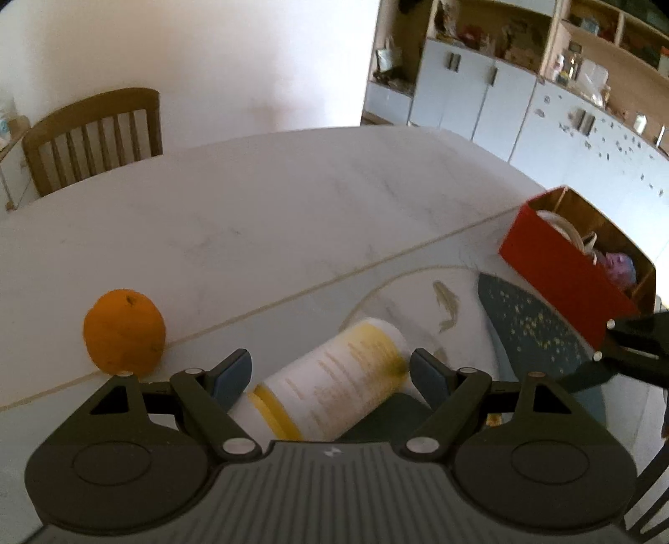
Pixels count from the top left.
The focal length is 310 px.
What depth would a depth sensor at the camera report for the wooden chair?
66.0 centimeters

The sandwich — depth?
not in the image

Point (335, 304) is how far from the camera?
22.6 centimeters

Work out whether the table @ (251, 218) or point (234, 425) is the more distant one.
the table @ (251, 218)

Find the red open box and give the pixel.
(565, 268)

Report the depth difference of point (383, 52) with respect to the orange @ (123, 331).
220.1 centimeters

